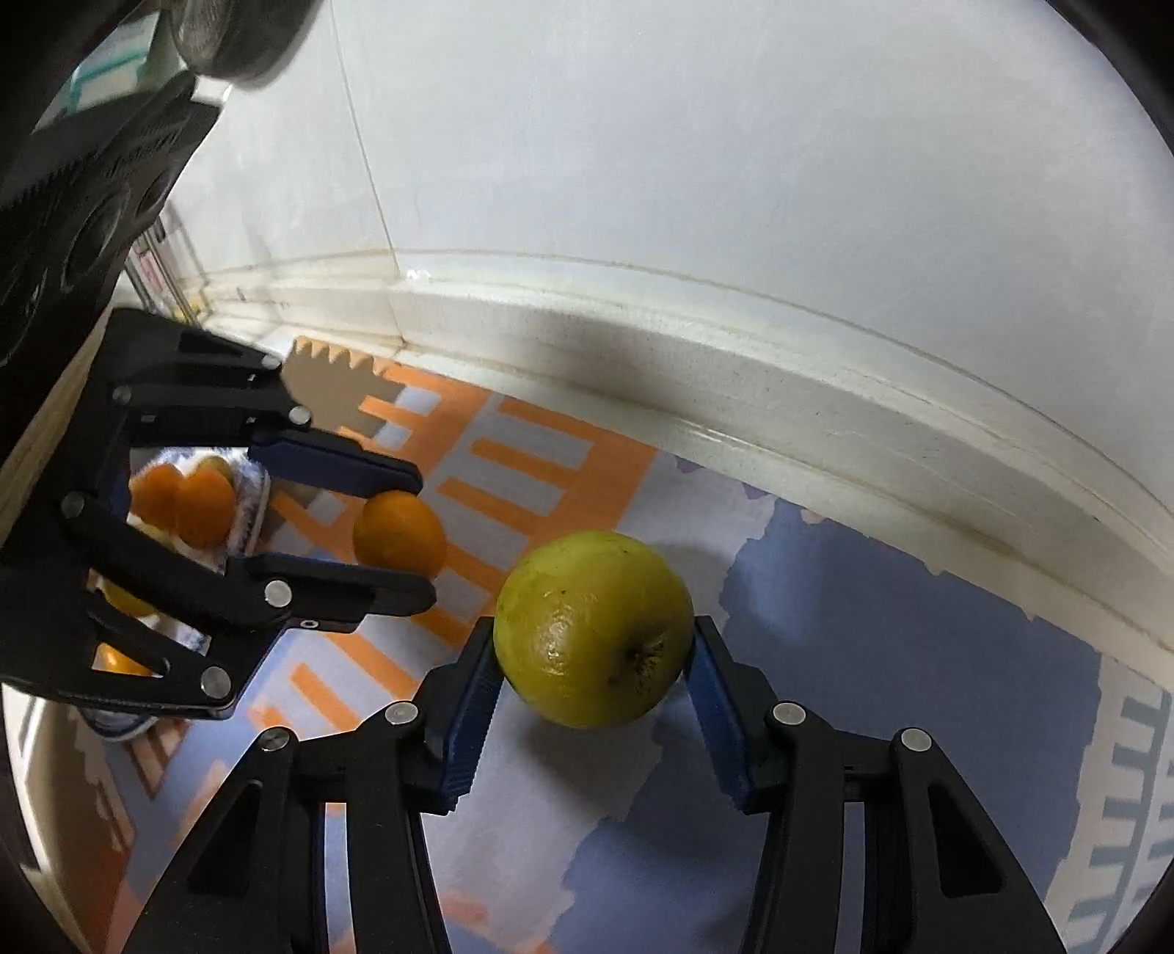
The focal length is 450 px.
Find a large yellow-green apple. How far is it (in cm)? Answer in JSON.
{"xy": [593, 621], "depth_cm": 9.4}
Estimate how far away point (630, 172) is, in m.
0.135
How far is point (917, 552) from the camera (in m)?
0.144
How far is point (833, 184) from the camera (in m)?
0.102
